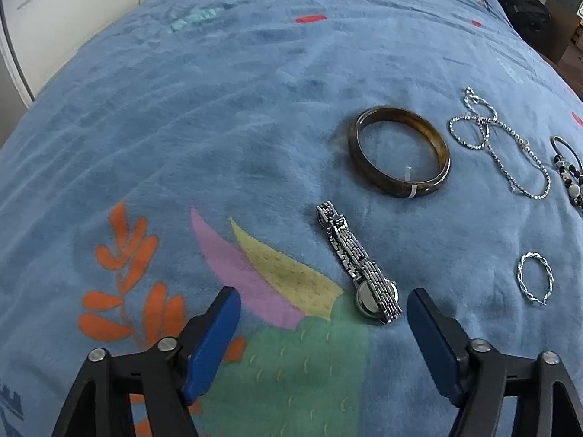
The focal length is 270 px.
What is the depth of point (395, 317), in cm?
12.7
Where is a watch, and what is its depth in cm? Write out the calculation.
Position in the image: (358, 267)
Edge pixels: (340, 214), (388, 322)
Size in the image = sqrt((388 - 340)**2 + (322 - 214)**2) = 118 px
Physical size ~ 6.4 cm
Distance = focal length * physical size / size in the image = 270 * 6.4 / 118 = 14.6 cm
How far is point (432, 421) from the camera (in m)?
0.101
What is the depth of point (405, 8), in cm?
39.0
